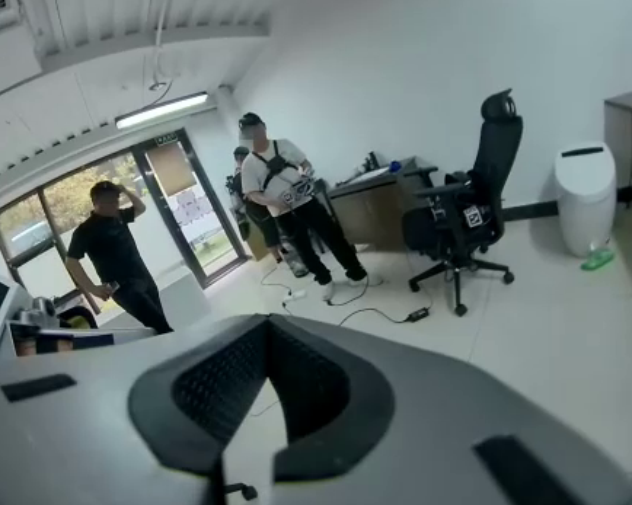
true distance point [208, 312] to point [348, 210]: 2006 millimeters
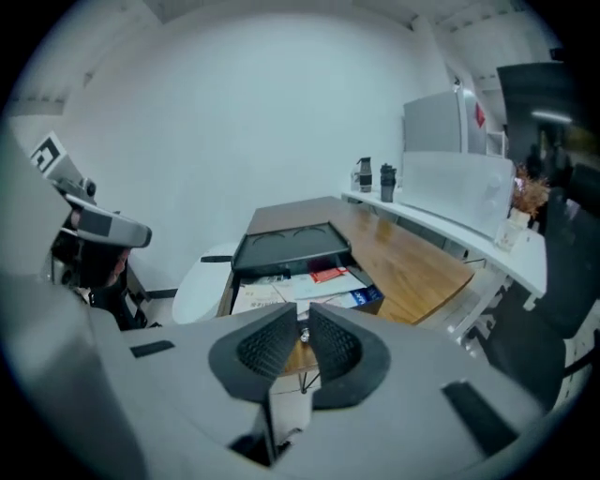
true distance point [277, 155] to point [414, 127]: 1080 millimeters
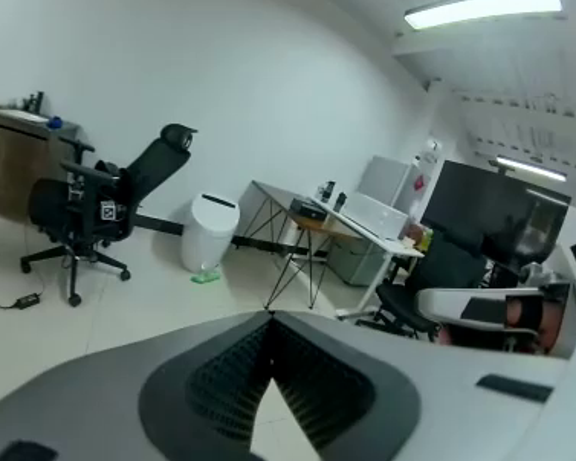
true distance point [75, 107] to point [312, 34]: 2181 millimeters
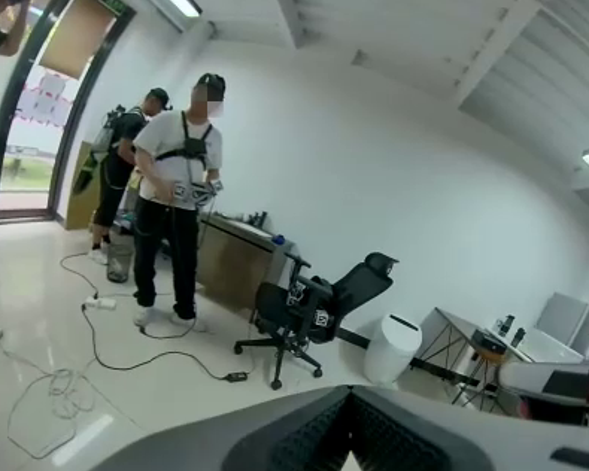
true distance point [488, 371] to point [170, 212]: 3313 millimeters
